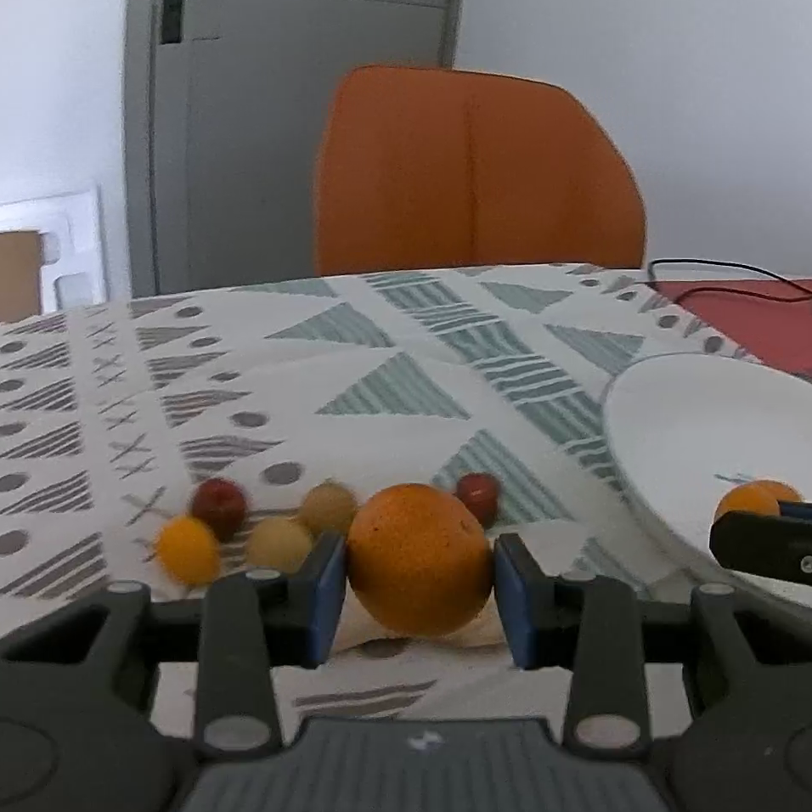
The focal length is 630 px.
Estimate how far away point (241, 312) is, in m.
0.412
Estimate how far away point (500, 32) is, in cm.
138.7
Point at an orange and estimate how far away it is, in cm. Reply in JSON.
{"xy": [418, 565], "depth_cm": 13.9}
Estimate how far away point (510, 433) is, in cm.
32.5
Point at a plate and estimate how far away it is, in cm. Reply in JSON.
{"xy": [691, 423], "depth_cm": 33.1}
